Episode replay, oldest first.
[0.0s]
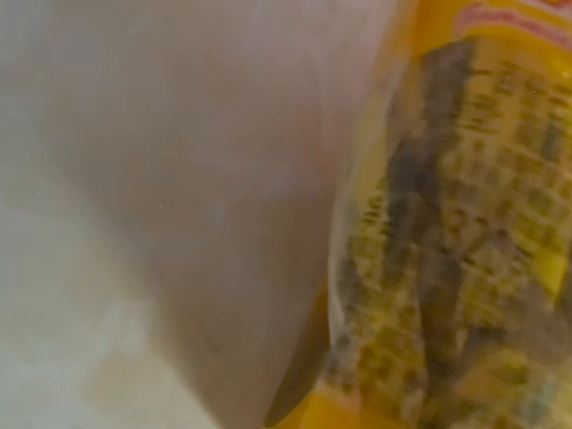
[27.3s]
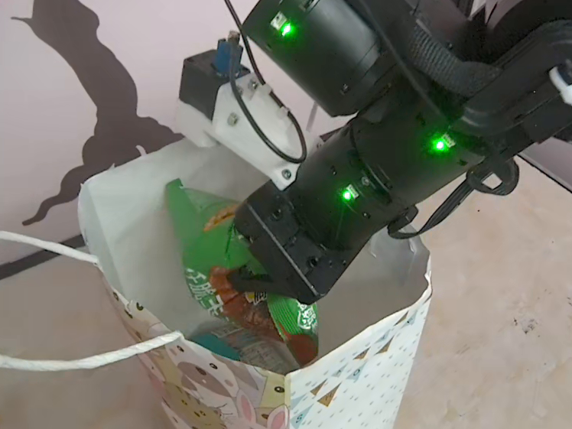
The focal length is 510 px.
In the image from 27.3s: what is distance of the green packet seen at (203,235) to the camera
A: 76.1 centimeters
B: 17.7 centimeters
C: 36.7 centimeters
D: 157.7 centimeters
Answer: C: 36.7 centimeters
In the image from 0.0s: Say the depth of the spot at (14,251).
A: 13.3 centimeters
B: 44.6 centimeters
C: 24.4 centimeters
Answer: A: 13.3 centimeters
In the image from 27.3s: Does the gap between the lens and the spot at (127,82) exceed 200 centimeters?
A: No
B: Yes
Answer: A: No
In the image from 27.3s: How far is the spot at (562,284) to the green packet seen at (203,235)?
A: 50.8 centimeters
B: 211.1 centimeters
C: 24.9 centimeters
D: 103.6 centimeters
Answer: A: 50.8 centimeters
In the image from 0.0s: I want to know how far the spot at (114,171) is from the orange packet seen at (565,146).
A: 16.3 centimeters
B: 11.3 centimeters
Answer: B: 11.3 centimeters
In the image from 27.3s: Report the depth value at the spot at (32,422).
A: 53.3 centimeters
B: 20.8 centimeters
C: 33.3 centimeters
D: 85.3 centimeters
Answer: A: 53.3 centimeters
